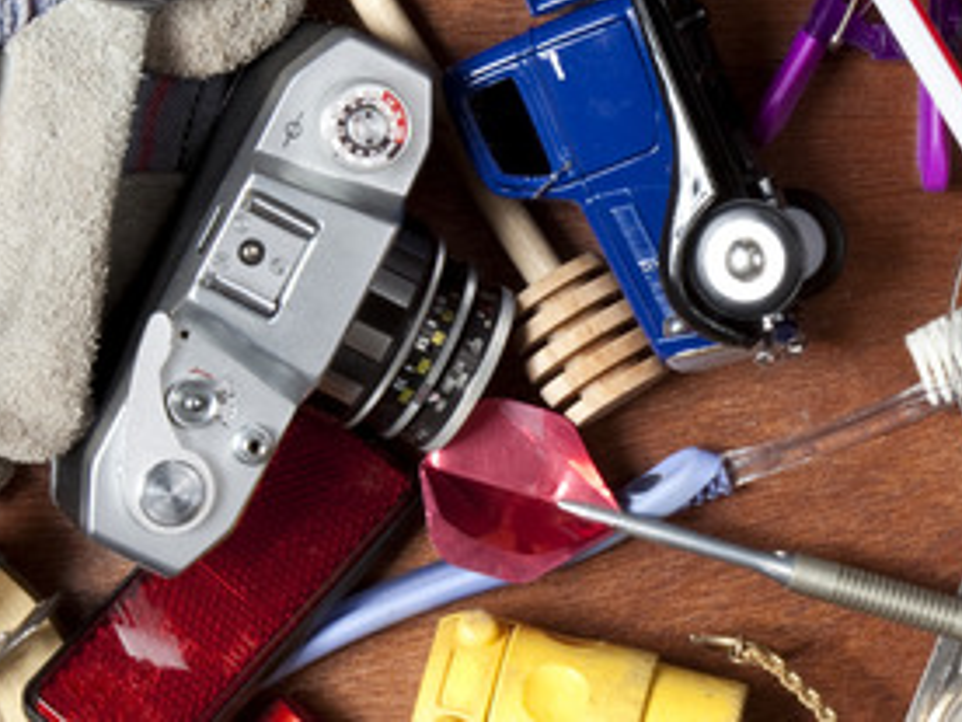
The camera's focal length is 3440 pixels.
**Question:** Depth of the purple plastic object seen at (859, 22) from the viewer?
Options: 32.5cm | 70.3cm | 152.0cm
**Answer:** 70.3cm

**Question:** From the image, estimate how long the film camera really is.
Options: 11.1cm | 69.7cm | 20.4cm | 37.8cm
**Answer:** 11.1cm

